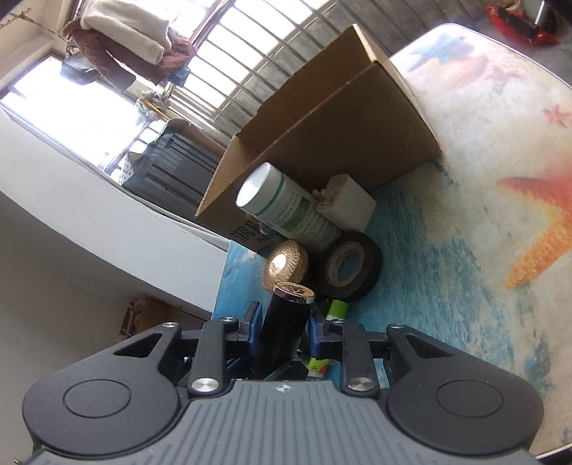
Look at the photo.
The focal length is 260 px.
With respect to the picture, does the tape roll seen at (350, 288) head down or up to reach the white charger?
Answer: up
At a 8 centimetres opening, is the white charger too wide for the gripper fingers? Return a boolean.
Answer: false
